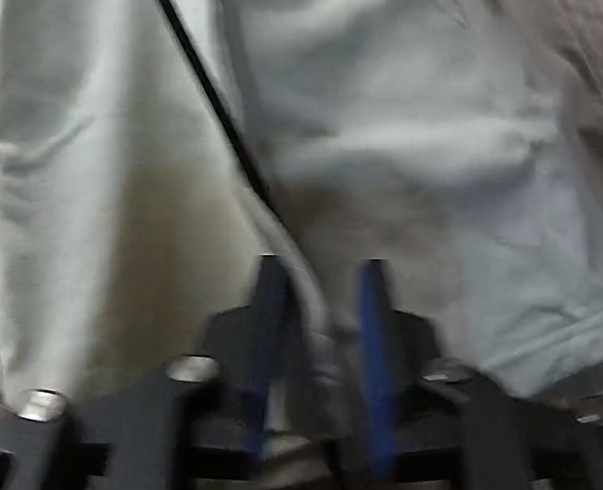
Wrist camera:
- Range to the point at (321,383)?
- 5.5 in.
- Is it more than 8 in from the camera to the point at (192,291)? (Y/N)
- N.
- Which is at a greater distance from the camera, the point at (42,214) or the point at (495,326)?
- The point at (495,326).
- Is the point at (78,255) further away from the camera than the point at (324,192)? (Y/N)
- N.
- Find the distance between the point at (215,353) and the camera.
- 3.6 in.
